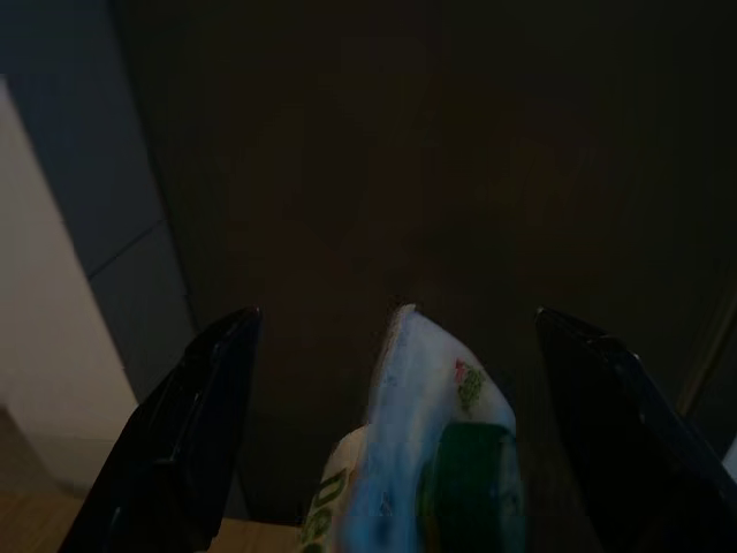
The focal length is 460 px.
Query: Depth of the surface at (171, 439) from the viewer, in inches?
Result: 2.7 inches.
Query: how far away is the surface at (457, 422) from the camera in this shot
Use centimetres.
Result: 11.3 centimetres.
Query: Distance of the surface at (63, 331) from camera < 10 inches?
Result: No.
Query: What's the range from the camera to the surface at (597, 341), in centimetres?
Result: 8.7 centimetres.
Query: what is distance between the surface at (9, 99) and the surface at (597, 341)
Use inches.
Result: 14.2 inches.
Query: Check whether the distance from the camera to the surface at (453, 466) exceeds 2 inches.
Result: Yes.
